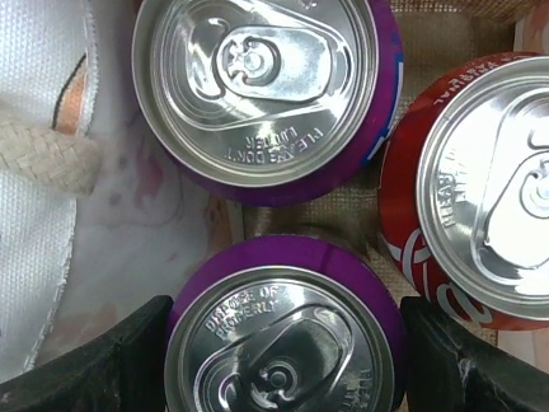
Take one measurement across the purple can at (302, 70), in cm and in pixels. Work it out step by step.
Actual size ~ 5.9 cm
Endpoints: (134, 70), (402, 70)
Size in the image = 402 - 134 = 268 px
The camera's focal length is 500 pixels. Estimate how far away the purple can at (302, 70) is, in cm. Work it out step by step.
Distance from the camera = focal length * actual size / size in the image = 500 * 5.9 / 268 = 11.0 cm
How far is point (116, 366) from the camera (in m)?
0.092
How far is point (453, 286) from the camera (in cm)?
11.0
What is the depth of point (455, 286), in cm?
10.9
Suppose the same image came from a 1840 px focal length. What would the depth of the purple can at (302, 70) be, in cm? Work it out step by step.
Distance from the camera = focal length * actual size / size in the image = 1840 * 5.9 / 268 = 40.5 cm
